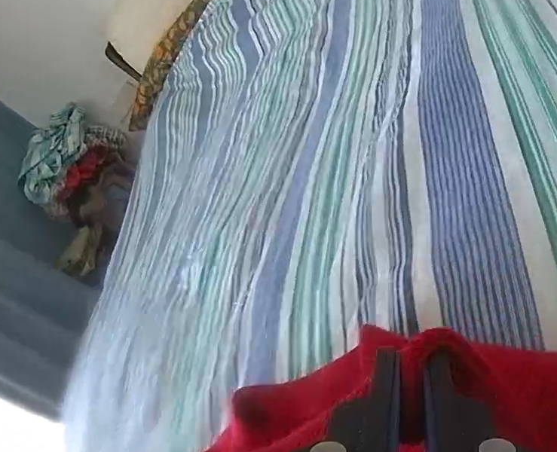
**Depth of the spot at (x=428, y=213) from the viewer, in metres? Digits only.**
0.28

**How far away from the viewer does the spot at (x=360, y=248) sit, in metres? Digits only.**
0.32

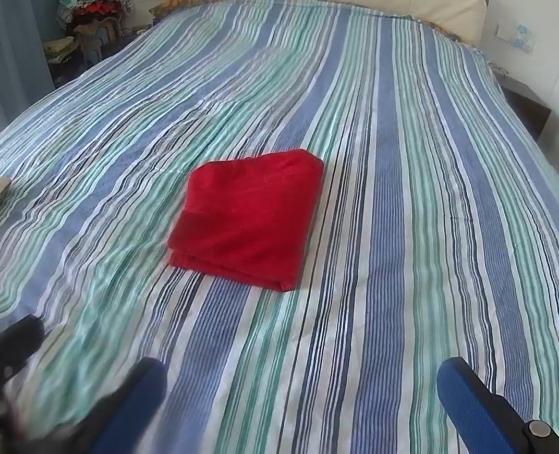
**Depth of the spot at (x=134, y=63) from the viewer, in metres? Digits only.**
1.14

**How far away from the viewer does the spot at (x=522, y=347) sit, in metres? Digits only.**
0.34

